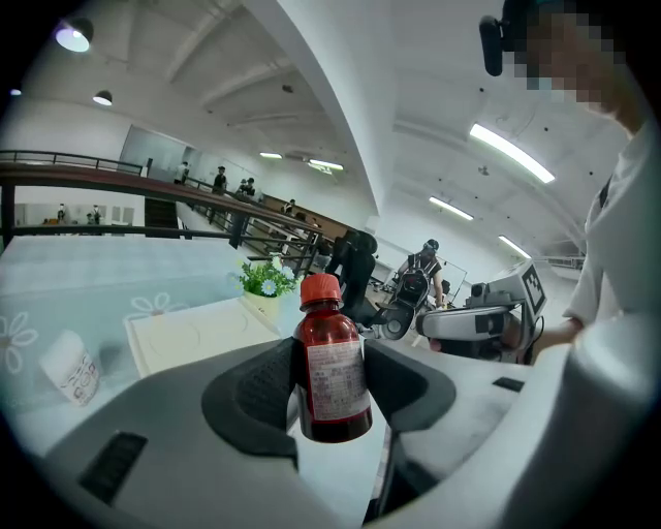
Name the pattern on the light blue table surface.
White flower outlines
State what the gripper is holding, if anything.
The gripper is holding a small bottle of dark red liquid with a red cap and a white label.
Of point <362, 387> and point <302, 253>, which lies nearer to the camera?
Point <362, 387>.
How far away does the bottle @ <333, 371> sit from the point where this was shot? Measure in feet.
0.3 ft.
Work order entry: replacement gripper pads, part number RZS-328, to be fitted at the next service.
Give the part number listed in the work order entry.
RZS-328
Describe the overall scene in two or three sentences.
A gripper's wide-angle camera looks out over a pale blue table in a large, white-walled indoor space with ceiling lights and dark railings. A small bottle is between the jaws, with a potted plant and a white cup on the table beyond. A person stands close by on the right, and several other people are in the background.
